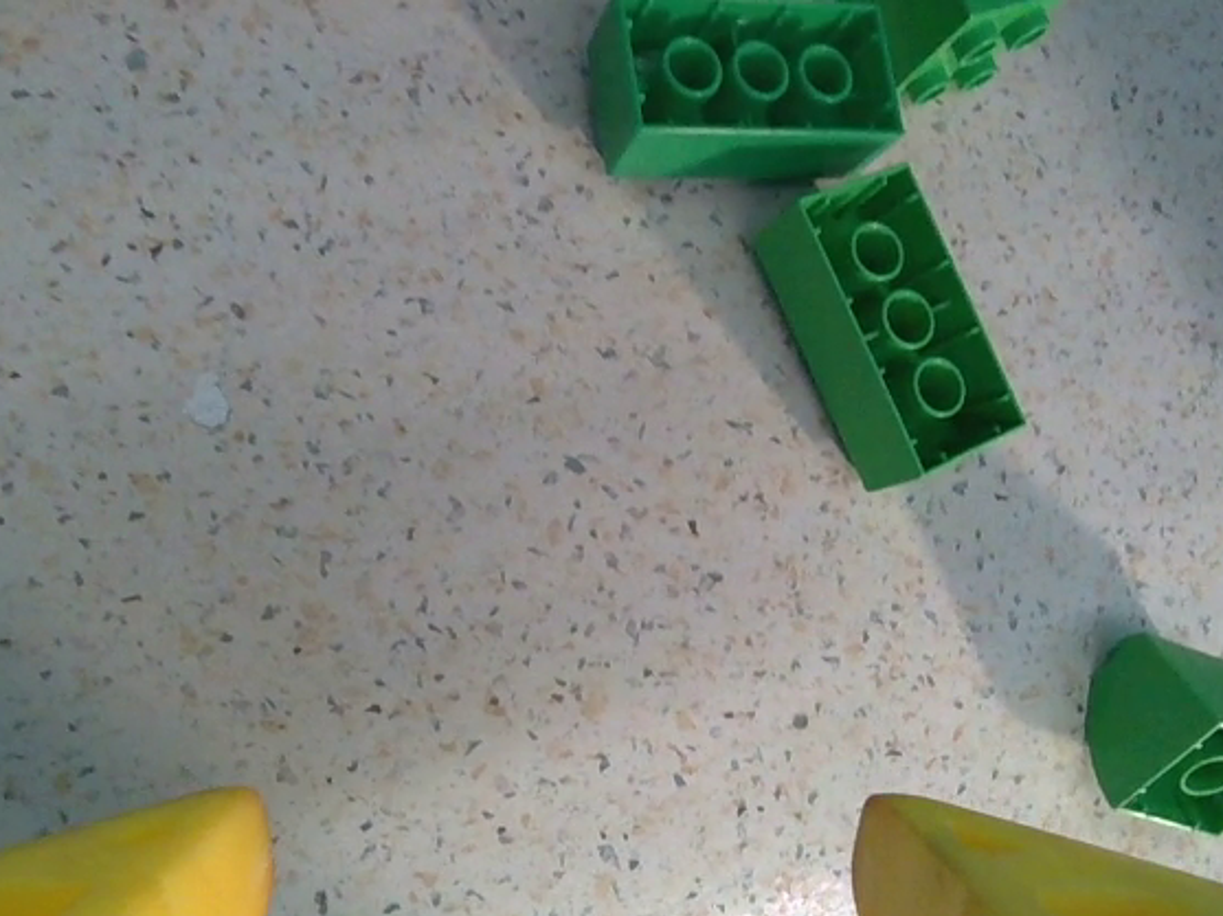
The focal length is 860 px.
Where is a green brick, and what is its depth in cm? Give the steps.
Location: (859, 264)
Opposite edges: (823, 191), (947, 463)
Size in the image = sqrt((947 - 823)^2 + (463 - 191)^2) = 299 px
Real size ≈ 6.3 cm
Distance from the camera = focal length * real size / size in the image = 860 * 6.3 / 299 = 18.1 cm
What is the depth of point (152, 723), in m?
0.15
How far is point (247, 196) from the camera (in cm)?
16.9
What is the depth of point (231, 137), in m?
0.17
